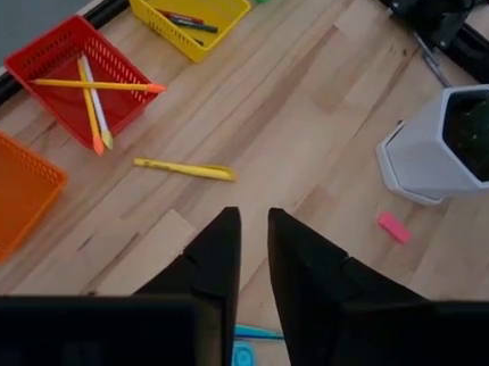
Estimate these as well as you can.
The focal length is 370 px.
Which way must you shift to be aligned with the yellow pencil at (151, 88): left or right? left
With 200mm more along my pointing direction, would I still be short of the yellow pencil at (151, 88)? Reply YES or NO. YES
